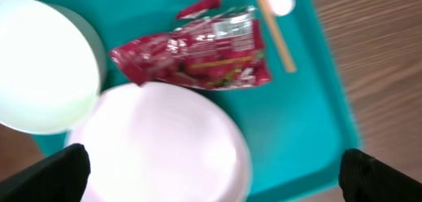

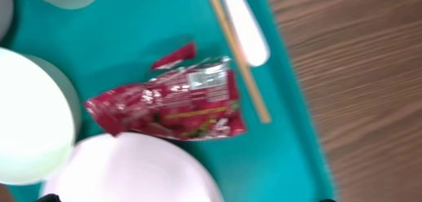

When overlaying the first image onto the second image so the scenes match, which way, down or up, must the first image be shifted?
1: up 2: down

2

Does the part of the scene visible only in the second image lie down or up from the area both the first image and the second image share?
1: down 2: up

2

